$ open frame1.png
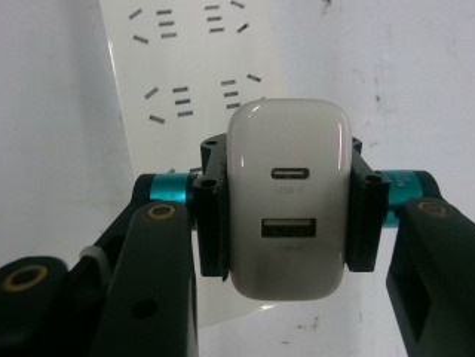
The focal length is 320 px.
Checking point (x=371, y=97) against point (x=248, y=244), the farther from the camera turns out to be point (x=371, y=97).
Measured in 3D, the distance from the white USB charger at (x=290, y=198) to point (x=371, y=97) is 159 millimetres.
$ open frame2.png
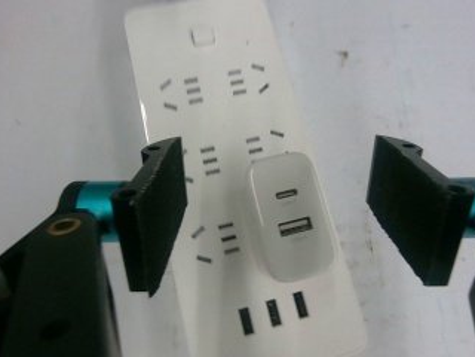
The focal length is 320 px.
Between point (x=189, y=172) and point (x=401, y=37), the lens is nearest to point (x=189, y=172).
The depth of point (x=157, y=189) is 88 millimetres.
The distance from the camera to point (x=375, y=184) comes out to 106 millimetres.
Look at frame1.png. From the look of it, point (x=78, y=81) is 187 millimetres from the camera.
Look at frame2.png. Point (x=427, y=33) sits 237 millimetres from the camera.
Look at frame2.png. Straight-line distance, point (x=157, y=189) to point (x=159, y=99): 106 millimetres.
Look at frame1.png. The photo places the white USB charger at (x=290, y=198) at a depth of 91 millimetres.
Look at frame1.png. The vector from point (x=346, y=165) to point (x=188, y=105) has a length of 100 millimetres.
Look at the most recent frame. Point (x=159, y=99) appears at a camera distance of 180 millimetres.
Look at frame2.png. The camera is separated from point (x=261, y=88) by 185 millimetres.
